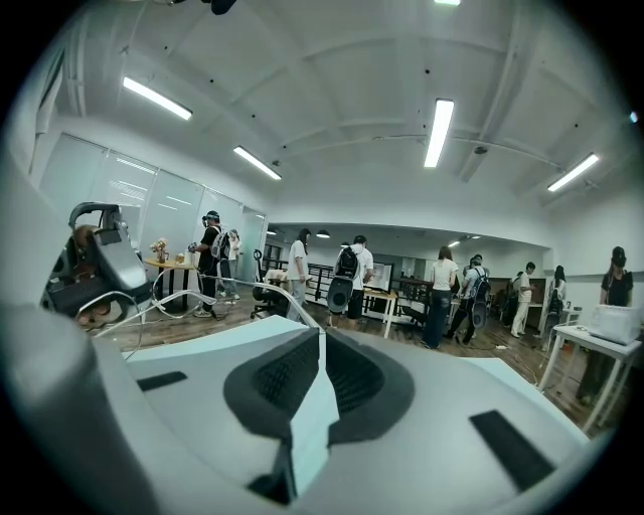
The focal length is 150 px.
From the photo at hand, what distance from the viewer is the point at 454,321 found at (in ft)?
6.491

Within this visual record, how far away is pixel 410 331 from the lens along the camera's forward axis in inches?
92.87

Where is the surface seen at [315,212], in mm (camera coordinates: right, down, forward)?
(-117, -1175, 4046)

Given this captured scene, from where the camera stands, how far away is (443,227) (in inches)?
103.84

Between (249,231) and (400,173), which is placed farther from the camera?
(249,231)

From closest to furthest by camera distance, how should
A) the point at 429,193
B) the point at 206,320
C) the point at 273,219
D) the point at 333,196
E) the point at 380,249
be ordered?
1. the point at 206,320
2. the point at 429,193
3. the point at 333,196
4. the point at 273,219
5. the point at 380,249

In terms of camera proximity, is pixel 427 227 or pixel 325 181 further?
pixel 325 181

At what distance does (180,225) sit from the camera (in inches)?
108.13

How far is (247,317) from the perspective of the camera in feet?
7.844

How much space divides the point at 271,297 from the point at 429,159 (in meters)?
3.352

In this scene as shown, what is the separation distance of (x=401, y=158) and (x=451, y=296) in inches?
118.31

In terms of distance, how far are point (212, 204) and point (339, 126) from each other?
3514 millimetres

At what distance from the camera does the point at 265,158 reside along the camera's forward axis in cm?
362.2

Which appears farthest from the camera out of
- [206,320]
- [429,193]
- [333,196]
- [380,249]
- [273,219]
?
[380,249]

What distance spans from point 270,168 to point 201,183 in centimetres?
184.2

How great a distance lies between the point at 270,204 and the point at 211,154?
7.702ft

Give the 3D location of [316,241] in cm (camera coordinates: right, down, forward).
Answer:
(-13.8, -58.5, 635.5)

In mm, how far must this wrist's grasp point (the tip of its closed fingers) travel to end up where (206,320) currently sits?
2732

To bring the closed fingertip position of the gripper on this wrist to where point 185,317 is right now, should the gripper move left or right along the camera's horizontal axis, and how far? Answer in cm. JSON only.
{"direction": "left", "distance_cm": 209.7}

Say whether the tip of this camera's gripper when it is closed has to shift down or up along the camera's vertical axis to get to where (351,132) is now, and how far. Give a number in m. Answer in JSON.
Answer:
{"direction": "up", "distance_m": 2.628}

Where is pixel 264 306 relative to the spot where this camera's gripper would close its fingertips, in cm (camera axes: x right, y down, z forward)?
(-106.5, 92.3, 264.9)

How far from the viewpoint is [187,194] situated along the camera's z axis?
2.771 m

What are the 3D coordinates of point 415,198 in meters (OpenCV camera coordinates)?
(2.117, -1.270, 2.934)

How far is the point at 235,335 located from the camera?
544 mm

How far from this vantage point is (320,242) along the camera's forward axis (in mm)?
6262

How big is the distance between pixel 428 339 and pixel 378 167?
378.5cm

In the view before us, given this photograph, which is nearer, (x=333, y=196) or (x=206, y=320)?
(x=206, y=320)
